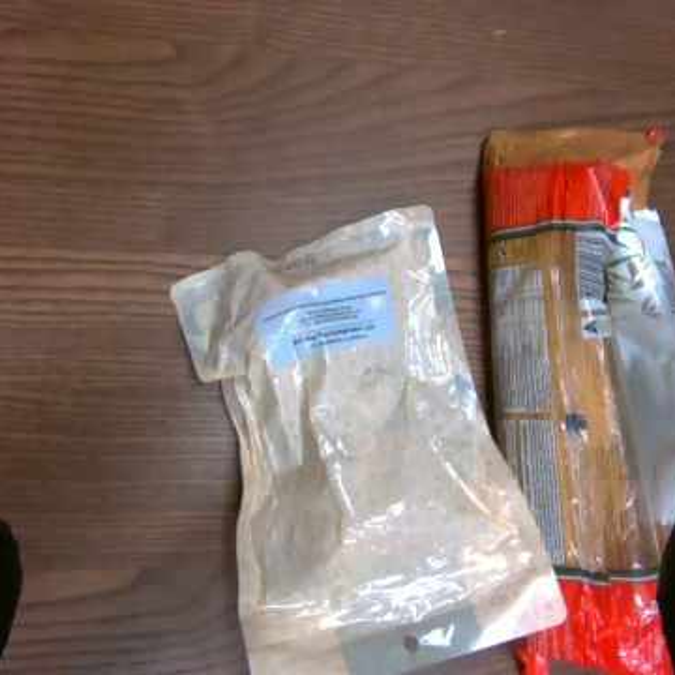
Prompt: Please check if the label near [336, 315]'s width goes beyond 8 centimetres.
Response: no

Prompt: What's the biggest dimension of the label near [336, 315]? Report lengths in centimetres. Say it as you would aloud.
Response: seven centimetres

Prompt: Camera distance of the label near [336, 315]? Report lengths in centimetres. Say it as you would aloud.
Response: thirty-one centimetres

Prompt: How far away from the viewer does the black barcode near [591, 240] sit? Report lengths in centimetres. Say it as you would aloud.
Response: thirty-one centimetres

